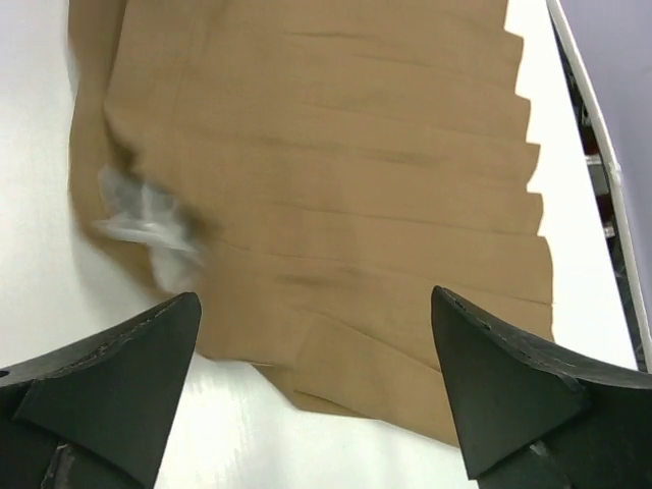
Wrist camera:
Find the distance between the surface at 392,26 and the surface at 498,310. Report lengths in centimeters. ~30.0 cm
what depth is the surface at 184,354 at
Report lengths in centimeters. ~13.3 cm
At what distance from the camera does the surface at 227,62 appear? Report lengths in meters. ~0.311 m
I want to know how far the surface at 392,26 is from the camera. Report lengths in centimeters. ~39.9 cm
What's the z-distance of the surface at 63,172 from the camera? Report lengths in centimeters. ~24.9 cm
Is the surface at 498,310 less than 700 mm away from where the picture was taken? Yes
